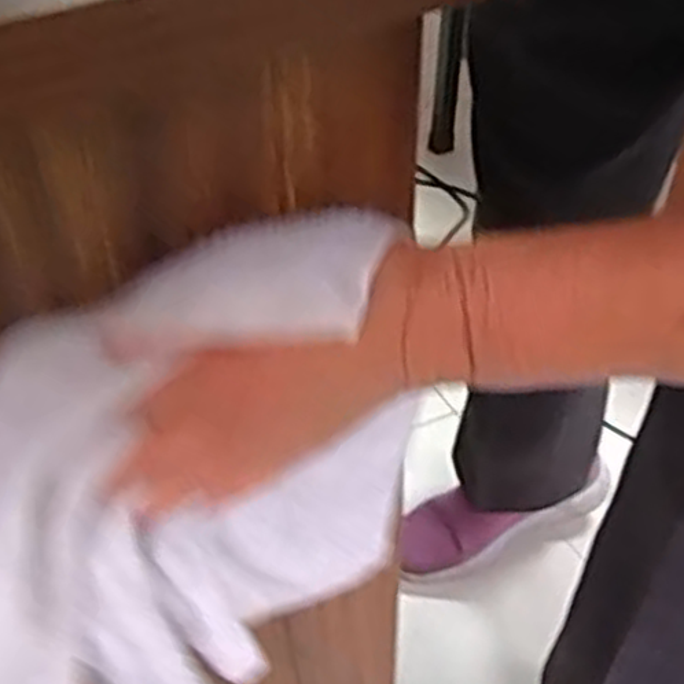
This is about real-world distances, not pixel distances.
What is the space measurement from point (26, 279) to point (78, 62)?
0.247 feet

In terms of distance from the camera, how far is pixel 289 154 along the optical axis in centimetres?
31.3

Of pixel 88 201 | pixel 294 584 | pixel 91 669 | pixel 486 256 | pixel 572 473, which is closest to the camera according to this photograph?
pixel 88 201

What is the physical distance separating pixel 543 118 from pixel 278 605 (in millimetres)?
332

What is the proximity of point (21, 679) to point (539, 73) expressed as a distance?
43.7 cm

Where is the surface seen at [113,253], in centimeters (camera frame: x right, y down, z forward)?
(-7.3, -2.8, 29.8)

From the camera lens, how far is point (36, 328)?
0.296m

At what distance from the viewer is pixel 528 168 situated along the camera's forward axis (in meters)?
0.605

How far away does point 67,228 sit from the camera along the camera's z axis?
0.286m

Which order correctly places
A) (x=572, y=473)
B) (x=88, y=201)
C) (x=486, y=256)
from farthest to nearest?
(x=572, y=473) → (x=486, y=256) → (x=88, y=201)

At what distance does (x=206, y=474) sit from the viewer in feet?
1.134

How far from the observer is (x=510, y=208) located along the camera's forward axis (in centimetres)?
61.8

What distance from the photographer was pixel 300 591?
0.435 metres

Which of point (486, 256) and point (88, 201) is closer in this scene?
point (88, 201)

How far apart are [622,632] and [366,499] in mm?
317

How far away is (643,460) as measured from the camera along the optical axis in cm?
62.0

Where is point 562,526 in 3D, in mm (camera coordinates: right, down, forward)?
(249, 213, 1096)

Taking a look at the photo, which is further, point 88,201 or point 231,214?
point 231,214

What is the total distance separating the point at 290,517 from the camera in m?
0.407

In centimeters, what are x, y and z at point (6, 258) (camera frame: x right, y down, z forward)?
(-10.3, -2.5, 28.3)

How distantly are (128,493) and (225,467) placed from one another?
0.037 metres

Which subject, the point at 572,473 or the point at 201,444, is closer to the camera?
the point at 201,444

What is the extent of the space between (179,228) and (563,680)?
618mm
